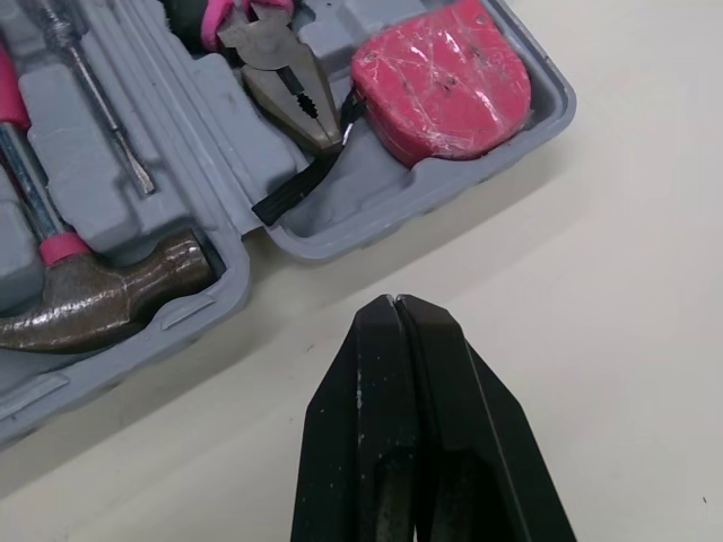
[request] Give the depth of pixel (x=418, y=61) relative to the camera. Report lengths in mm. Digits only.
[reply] 151
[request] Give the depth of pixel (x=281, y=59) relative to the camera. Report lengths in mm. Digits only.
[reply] 151
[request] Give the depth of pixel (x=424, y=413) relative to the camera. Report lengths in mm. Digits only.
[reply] 62
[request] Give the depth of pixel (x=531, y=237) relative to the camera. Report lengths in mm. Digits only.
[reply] 159
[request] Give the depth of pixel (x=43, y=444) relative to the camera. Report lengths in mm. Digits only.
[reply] 125
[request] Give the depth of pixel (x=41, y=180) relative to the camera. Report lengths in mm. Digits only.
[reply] 134
